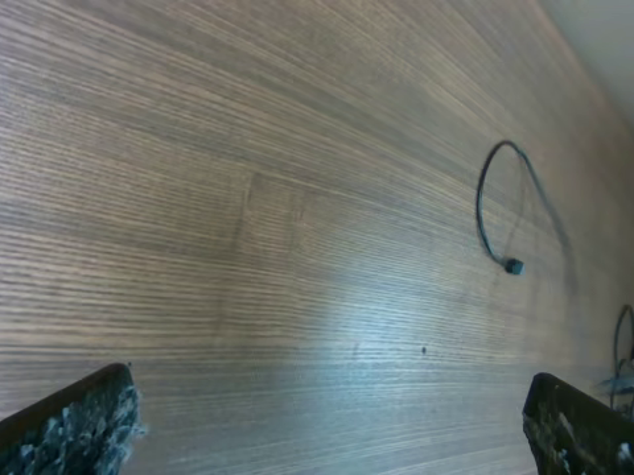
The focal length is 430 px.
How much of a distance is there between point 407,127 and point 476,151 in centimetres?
9.7

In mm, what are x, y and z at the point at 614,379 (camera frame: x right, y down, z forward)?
(488, 233, 672)

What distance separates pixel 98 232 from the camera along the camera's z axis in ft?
0.612

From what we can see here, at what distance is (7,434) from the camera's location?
64 millimetres

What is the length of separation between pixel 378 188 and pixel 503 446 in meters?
0.320

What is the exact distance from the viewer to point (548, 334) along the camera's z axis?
491 mm

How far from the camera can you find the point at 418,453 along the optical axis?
13.19 inches

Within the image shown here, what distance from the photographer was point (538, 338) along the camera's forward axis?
0.472 metres

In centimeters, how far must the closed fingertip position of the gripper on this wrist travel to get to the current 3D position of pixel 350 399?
20.6

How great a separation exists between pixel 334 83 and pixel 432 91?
0.104 metres

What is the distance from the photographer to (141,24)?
7.67 inches

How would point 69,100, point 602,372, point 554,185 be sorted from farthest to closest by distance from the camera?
point 602,372
point 554,185
point 69,100

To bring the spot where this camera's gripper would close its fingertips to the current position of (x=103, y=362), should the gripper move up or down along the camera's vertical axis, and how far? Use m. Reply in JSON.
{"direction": "down", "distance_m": 0.020}

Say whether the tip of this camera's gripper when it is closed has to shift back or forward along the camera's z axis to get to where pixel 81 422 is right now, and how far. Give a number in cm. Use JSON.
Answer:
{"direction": "back", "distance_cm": 1.8}

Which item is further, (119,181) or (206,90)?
(206,90)

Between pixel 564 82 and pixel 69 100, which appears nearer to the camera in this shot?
pixel 69 100

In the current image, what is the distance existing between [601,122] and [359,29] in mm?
487

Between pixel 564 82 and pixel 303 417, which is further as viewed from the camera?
pixel 564 82

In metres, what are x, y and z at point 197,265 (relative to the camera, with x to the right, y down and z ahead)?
(-0.059, 0.014, 0.215)

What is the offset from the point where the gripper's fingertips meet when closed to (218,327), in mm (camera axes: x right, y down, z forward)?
(-54, 13, 128)

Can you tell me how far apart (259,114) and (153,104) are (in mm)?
56

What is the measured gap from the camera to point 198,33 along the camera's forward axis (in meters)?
0.212

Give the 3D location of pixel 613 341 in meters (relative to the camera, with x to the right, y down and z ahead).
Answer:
(0.476, 0.166, 0.660)

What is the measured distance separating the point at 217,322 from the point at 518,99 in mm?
373

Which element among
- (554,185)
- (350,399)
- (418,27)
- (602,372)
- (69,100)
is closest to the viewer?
(69,100)

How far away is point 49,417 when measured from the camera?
0.070m

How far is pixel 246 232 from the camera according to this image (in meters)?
0.232
